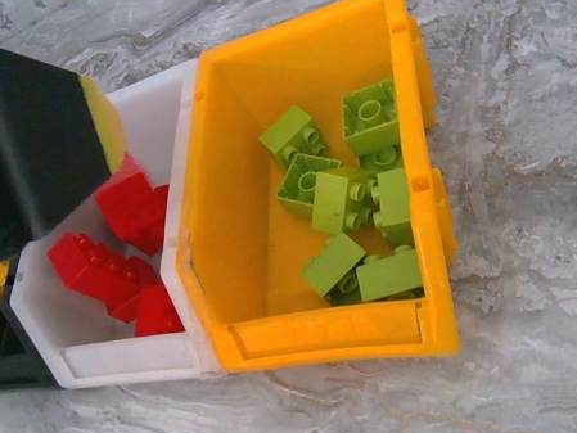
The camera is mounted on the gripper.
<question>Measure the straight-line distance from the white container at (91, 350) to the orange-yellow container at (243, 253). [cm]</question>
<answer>10.7 centimeters.</answer>
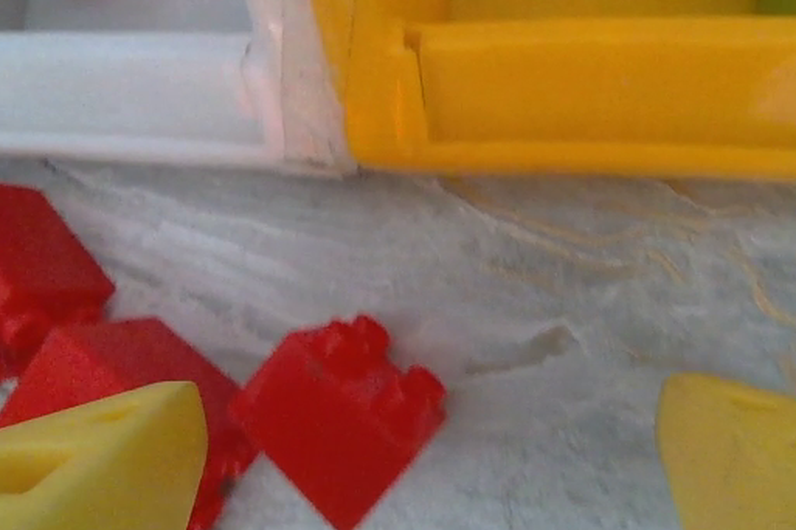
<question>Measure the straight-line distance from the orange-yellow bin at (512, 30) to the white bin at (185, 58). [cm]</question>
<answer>5.7 centimeters.</answer>
